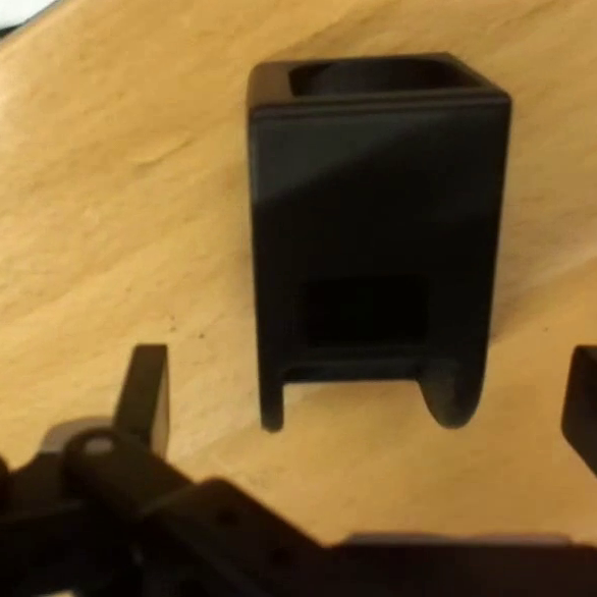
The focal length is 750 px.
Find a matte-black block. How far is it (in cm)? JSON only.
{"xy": [377, 131], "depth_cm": 12.8}
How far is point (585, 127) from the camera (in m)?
0.17
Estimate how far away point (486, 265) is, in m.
0.14
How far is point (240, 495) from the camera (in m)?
0.10
